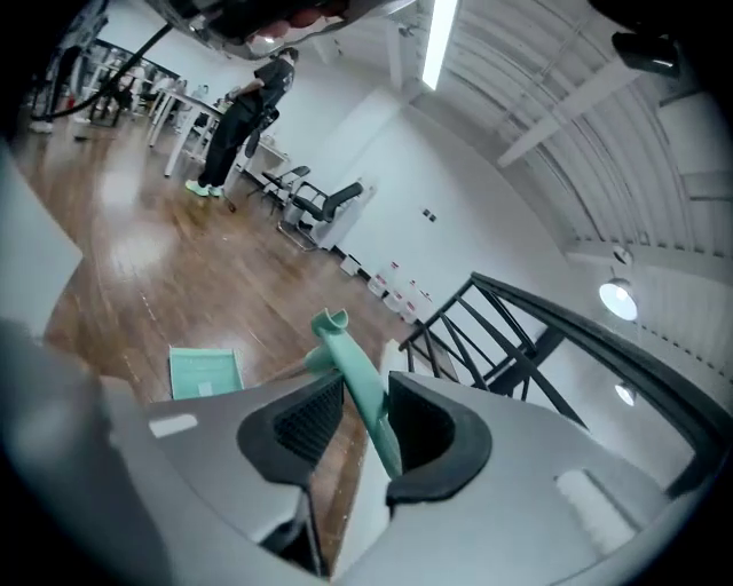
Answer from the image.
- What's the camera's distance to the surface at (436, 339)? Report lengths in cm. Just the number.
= 256.3
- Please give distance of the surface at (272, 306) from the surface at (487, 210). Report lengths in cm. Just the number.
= 272.8
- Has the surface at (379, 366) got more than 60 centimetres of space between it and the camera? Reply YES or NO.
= YES
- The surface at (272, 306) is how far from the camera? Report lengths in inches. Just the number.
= 36.7
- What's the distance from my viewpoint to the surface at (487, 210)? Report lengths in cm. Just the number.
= 201.4
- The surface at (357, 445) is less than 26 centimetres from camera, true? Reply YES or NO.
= NO
